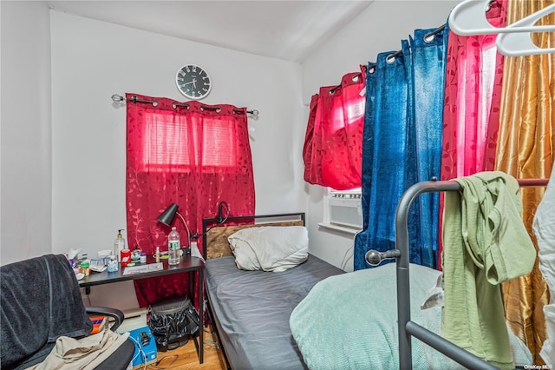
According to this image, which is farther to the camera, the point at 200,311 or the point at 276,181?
the point at 276,181

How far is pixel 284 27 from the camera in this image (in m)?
2.17

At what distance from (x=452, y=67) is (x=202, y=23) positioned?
6.36 ft

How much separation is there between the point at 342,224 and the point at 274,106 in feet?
4.87

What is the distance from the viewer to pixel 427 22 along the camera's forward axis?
1.48m

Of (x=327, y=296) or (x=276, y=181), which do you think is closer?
(x=327, y=296)

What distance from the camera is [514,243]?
0.54m

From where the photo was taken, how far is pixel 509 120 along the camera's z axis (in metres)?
1.03

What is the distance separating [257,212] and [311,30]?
6.06 feet

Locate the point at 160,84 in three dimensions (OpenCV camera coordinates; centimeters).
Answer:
(-109, -94, 227)

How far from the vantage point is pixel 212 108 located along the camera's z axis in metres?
2.37

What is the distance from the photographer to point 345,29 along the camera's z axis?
2154 mm

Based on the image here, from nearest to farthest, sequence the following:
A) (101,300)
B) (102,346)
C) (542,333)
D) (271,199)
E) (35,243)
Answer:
(542,333)
(102,346)
(35,243)
(101,300)
(271,199)

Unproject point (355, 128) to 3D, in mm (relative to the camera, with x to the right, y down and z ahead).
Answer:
(625, -452, 1933)

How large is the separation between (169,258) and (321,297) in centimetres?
145

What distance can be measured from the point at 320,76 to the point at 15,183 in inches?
98.3

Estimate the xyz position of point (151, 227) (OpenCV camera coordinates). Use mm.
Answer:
(-1124, 375, 2162)

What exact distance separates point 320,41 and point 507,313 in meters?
2.47

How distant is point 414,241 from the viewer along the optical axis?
1.46 meters

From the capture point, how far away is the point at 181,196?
227cm

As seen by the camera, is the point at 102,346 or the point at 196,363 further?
the point at 196,363

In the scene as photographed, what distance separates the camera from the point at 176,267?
6.12 ft

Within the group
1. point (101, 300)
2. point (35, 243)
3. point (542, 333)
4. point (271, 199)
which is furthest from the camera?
point (271, 199)
